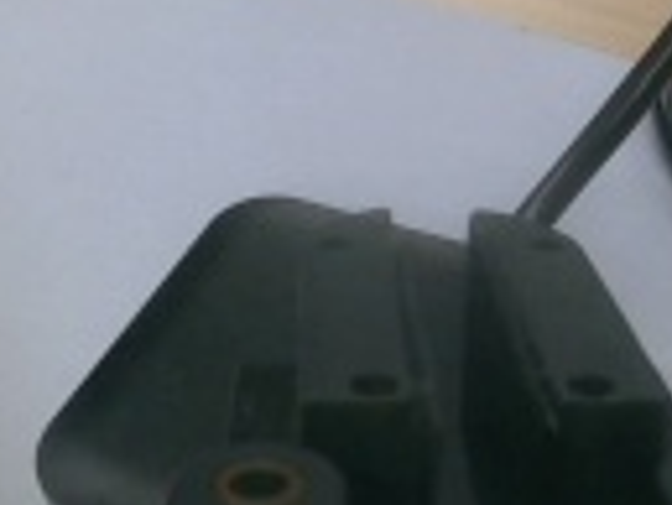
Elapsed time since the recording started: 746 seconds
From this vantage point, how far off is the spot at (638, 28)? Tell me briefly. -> It's 34.1 cm away.
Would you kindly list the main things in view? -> Dark gripper-like device, black rod or cable, pale surface, wood-coloured area
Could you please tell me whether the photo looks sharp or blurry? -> The photo looks rather blurry and soft, with dim lighting.
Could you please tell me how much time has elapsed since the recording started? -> 746 seconds
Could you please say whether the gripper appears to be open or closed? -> The gripper appears to be open, with a gap between its two dark jaws.
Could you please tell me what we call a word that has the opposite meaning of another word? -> An antonym
